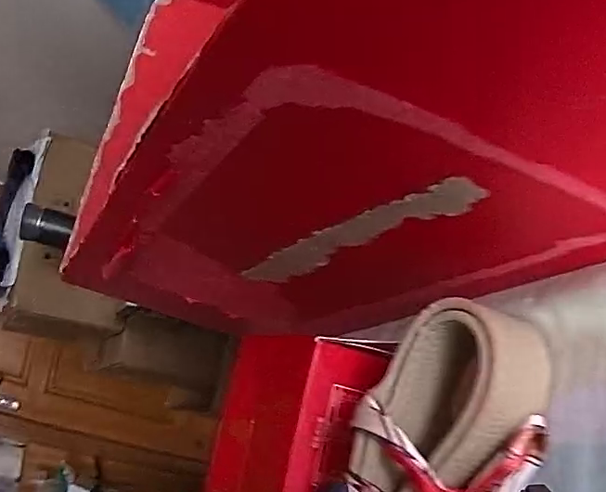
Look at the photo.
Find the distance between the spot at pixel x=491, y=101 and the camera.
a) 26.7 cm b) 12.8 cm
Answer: b
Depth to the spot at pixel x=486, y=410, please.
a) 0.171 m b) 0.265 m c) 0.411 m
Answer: a
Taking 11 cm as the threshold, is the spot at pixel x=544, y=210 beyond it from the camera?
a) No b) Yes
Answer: b
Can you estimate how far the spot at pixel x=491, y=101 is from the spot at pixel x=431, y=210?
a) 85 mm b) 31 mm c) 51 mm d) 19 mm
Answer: c
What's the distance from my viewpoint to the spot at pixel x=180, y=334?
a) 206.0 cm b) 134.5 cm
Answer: b
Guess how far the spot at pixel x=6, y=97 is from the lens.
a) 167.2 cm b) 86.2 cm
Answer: a
